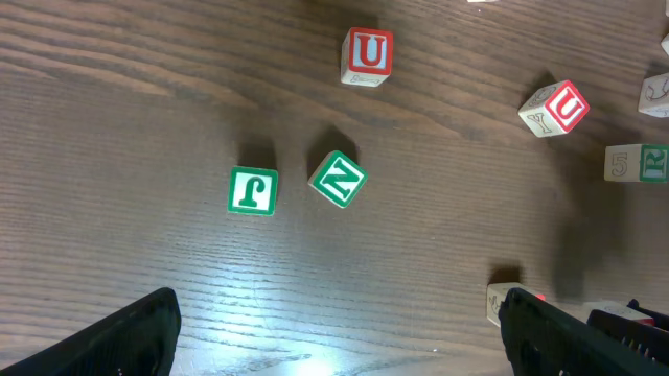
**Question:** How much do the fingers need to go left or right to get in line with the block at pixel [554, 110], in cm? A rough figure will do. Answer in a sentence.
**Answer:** The left/right gap between the gripper fingers and the block at pixel [554, 110] measures 16 cm to the right.

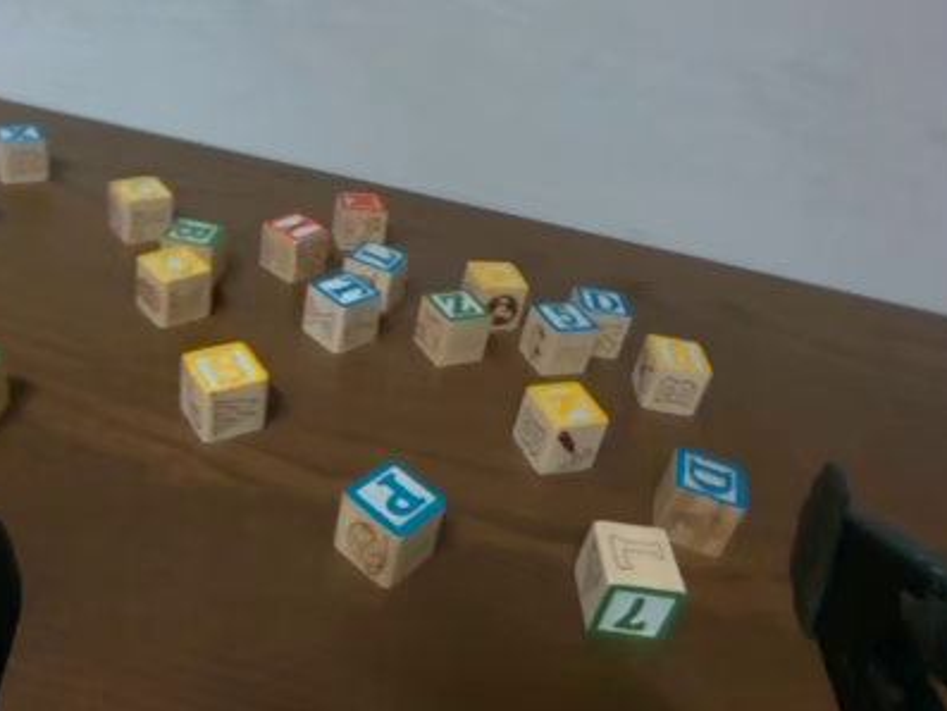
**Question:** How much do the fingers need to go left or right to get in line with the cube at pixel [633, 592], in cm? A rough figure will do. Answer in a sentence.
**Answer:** The left/right gap between the gripper fingers and the cube at pixel [633, 592] measures 8 cm to the right.

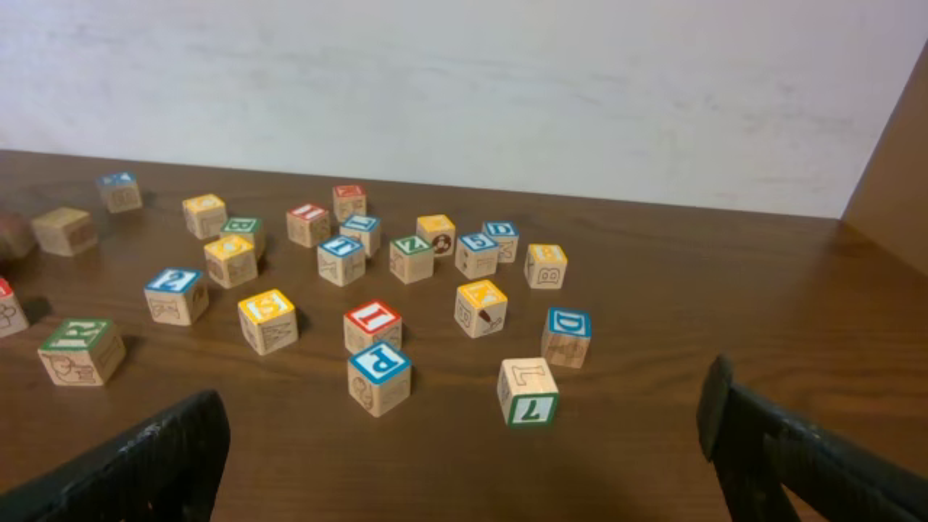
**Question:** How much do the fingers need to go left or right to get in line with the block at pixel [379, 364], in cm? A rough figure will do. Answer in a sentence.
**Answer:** The left/right gap between the gripper fingers and the block at pixel [379, 364] measures 5 cm to the left.

